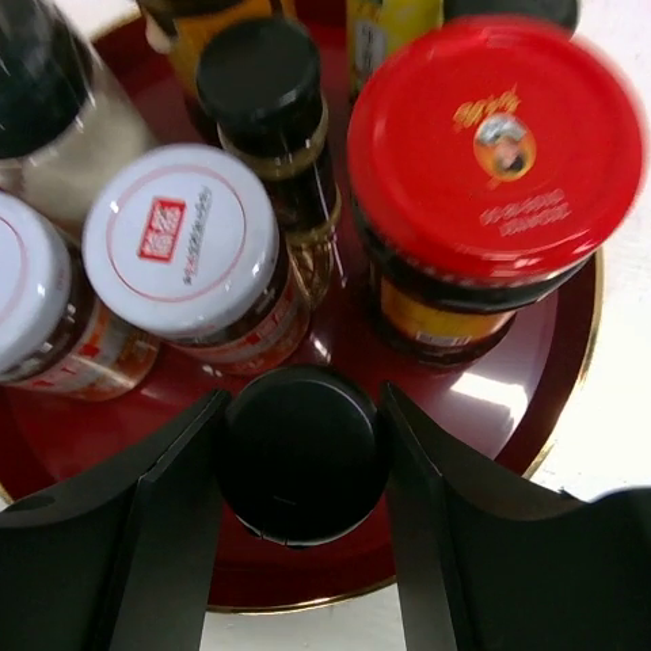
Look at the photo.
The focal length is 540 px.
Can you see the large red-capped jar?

Yes

